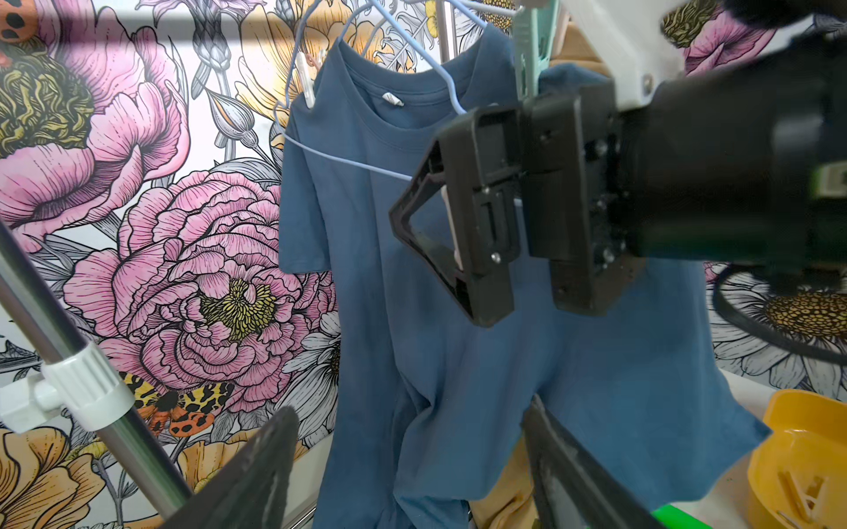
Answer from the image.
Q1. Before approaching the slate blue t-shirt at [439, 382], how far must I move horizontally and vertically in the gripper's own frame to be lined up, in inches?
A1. Right by 1.2 inches, down by 7.7 inches.

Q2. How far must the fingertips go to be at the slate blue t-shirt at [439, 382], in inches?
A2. Approximately 10.7 inches.

